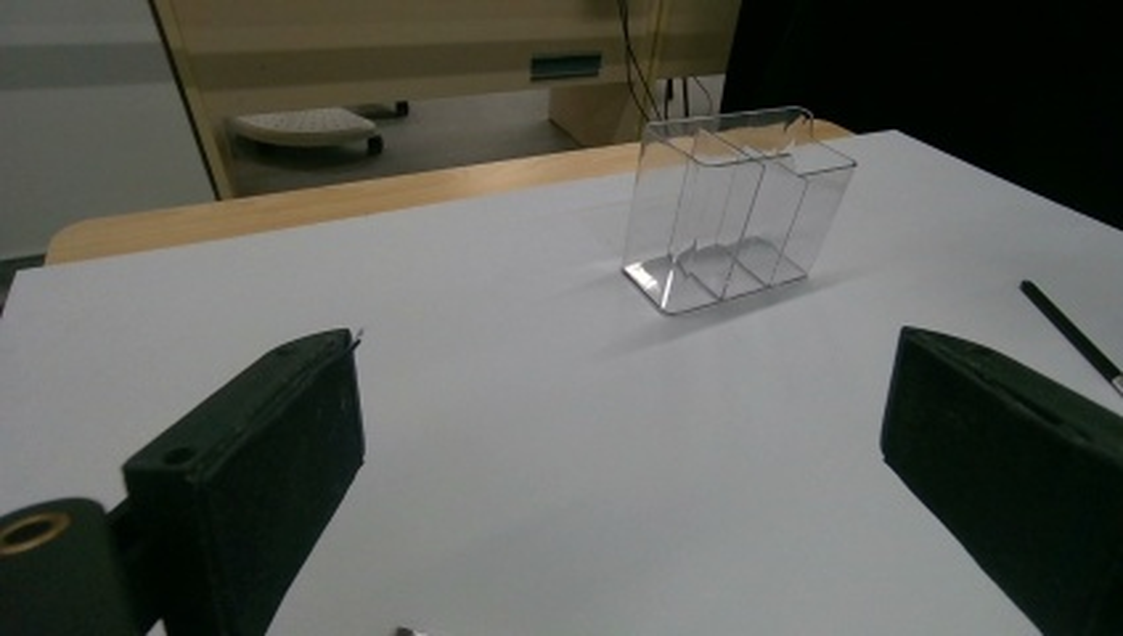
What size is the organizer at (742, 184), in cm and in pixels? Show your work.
Physical size ≈ 13.5 cm
Edges: (628, 220), (842, 197)
Size in the image = sqrt((842 - 628)^2 + (220 - 197)^2) = 215 px
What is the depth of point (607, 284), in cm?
37.7
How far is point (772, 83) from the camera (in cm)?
141.6
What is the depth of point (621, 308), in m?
0.358
